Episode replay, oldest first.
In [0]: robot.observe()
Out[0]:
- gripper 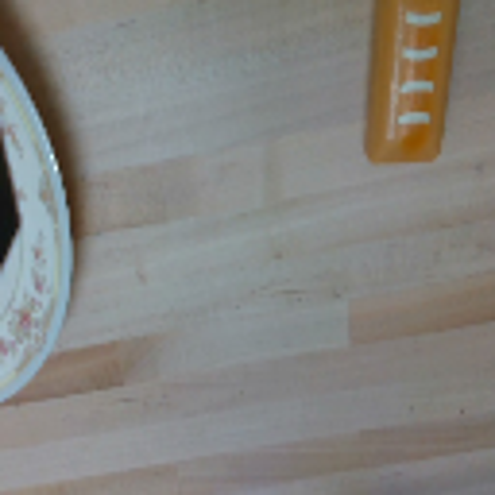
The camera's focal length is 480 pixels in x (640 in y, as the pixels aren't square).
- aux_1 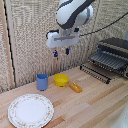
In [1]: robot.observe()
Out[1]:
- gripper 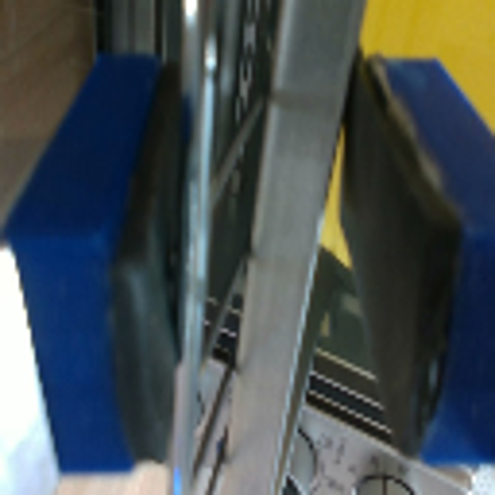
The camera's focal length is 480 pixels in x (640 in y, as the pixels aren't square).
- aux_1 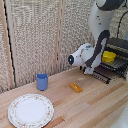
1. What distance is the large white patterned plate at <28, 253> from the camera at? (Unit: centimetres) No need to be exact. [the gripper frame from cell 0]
34 centimeters
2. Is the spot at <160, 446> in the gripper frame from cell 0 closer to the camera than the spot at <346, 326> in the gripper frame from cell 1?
No
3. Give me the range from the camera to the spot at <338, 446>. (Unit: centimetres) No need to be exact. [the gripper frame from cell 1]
27 centimeters
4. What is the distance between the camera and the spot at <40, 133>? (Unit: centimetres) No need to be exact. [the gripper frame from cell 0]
30 centimeters
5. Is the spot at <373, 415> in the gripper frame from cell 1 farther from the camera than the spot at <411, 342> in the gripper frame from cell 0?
No
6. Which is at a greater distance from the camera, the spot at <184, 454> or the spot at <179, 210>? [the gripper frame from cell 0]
The spot at <184, 454>
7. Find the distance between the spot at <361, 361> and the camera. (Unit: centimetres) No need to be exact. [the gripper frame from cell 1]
27 centimeters
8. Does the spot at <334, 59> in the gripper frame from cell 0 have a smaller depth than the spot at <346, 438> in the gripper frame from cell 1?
No
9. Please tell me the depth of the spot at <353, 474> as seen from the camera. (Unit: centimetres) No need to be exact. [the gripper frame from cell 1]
27 centimeters
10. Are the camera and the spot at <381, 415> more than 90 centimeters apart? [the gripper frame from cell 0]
No
